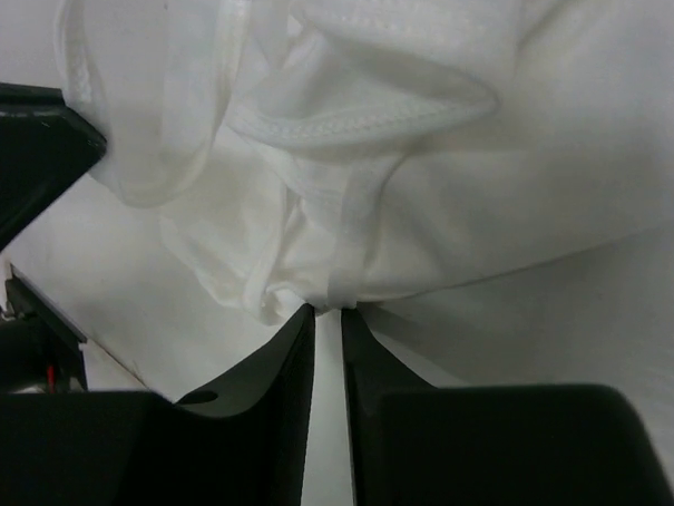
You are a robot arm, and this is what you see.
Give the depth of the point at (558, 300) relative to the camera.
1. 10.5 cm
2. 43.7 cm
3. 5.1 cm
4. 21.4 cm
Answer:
1. 10.5 cm
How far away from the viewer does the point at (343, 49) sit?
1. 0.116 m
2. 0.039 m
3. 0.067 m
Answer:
1. 0.116 m
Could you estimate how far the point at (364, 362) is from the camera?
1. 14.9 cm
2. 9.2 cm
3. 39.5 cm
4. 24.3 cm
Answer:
2. 9.2 cm
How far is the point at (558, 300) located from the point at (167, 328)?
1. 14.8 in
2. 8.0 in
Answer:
2. 8.0 in
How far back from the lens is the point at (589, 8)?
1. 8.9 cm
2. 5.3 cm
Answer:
1. 8.9 cm
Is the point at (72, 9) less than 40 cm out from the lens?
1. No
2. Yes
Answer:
2. Yes
